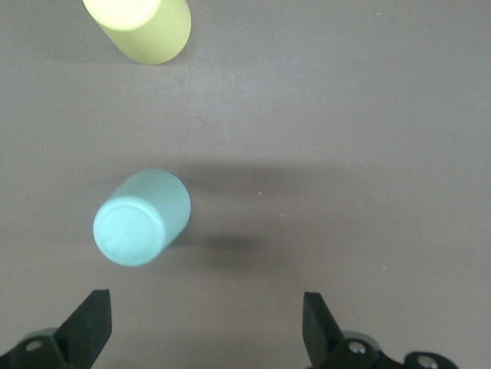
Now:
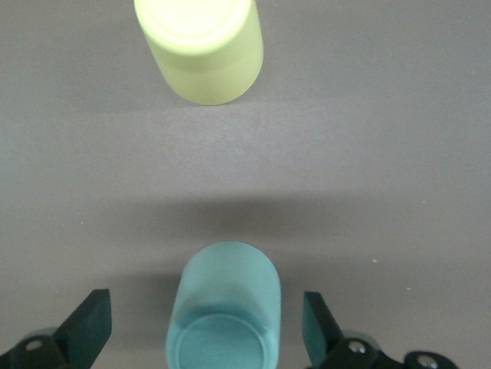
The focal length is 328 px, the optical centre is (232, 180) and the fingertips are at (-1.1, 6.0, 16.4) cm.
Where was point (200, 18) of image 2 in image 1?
[125, 5]
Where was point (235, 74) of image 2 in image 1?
[160, 44]
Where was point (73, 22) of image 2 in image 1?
out of view
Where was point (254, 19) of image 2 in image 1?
[173, 4]
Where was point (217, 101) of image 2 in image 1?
[151, 62]
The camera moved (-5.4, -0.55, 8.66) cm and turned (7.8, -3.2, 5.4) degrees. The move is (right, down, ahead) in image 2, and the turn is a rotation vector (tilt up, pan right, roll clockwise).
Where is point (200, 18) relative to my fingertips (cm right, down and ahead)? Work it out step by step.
In image 1: (125, 5)
Lens distortion: small
Without the rotation = (125, 5) rotated by (-7.8, 3.2, -5.4) degrees = (138, 70)
Shift in x = 138 - 200 = -62 px
Pixels from centre = 138 - 232 = -94 px
Depth = (focal length * move right - pixels from centre * move ahead) / shift = (328 * (-5.4) - (-94) * 8.66) / (-62) = (-1771.2 - (-814.04)) / (-62) = -957.16 / (-62) = 15.4 cm
Right of the camera = (x - centre x) * depth / focal length = (200 - 232) * 15.4 / 328 = -1.5 cm
Down from the camera = (y - centre y) * depth / focal length = (18 - 180) * 15.4 / 328 = -7.6 cm
Offset = (right, down, depth) - fingertips = (-1.5, -7.6, 15.4) - (-1.1, 6.0, 16.4) = (-0.4, -13.6, -1.0) cm
Is that point where the fingertips would close? no
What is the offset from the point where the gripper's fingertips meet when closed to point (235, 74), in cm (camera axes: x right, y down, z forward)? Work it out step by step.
In image 1: (160, 44)
Lens distortion: small
Without the rotation = (160, 44) rotated by (-7.8, 3.2, -5.4) degrees = (172, 101)
Shift in x = 172 - 235 = -63 px
Pixels from centre = 172 - 232 = -60 px
Depth = (focal length * move right - pixels from centre * move ahead) / shift = (328 * (-5.4) - (-60) * 8.66) / (-63) = (-1771.2 - (-519.6)) / (-63) = -1251.6 / (-63) = 19.9 cm
Right of the camera = (x - centre x) * depth / focal length = (235 - 232) * 19.9 / 328 = 0.2 cm
Down from the camera = (y - centre y) * depth / focal length = (74 - 180) * 19.9 / 328 = -6.4 cm
Offset = (right, down, depth) - fingertips = (0.2, -6.4, 19.9) - (-1.1, 6.0, 16.4) = (1.3, -12.4, 3.5) cm
Is that point where the fingertips would close? no
